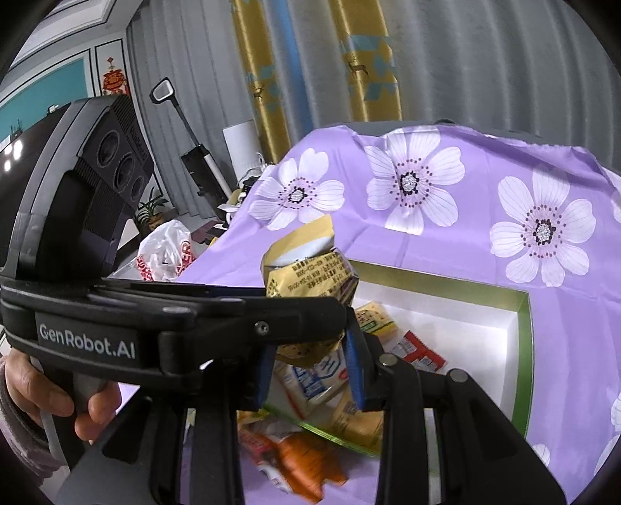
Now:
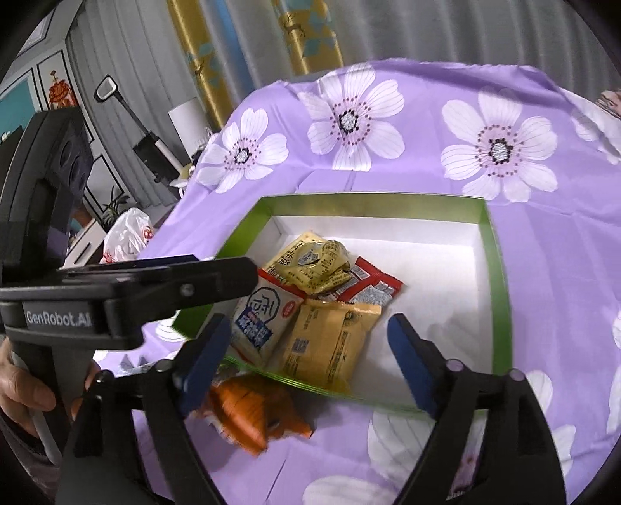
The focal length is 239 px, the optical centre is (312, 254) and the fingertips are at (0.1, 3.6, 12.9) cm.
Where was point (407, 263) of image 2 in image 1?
[450, 341]
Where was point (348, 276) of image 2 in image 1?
[397, 348]
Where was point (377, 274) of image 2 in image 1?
[422, 349]
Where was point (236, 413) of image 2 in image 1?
[296, 467]
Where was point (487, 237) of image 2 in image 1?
[524, 324]
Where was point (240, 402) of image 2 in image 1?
[301, 458]
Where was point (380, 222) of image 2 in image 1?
[432, 299]
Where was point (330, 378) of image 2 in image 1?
[375, 441]
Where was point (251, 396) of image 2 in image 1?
[310, 454]
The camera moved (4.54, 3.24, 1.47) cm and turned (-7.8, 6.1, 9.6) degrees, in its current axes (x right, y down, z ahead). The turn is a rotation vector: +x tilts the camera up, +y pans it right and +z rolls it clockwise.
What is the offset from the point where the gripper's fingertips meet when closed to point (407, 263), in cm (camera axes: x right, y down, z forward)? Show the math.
In image 1: (450, 341)
Lens distortion: too large to triangulate
Estimated depth ≈ 25.0 cm
Right of the camera ≈ 10.6 cm
Down from the camera ≈ 1.1 cm
Offset = (right, down, depth) − fingertips = (10.6, 1.1, 25.0) − (0.1, 3.6, 12.9) = (10.5, -2.5, 12.1) cm
Between the fingers? no
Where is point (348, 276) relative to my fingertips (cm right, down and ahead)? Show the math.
In image 1: (397, 348)
Lens distortion: too large to triangulate
Estimated depth ≈ 22.2 cm
Right of the camera = (x − centre x) × depth / focal length = (348 − 312) × 22.2 / 239 = 3.3 cm
Down from the camera = (y − centre y) × depth / focal length = (276 − 254) × 22.2 / 239 = 2.0 cm
Offset = (right, down, depth) − fingertips = (3.3, 2.0, 22.2) − (0.1, 3.6, 12.9) = (3.2, -1.6, 9.3) cm
Between the fingers? no
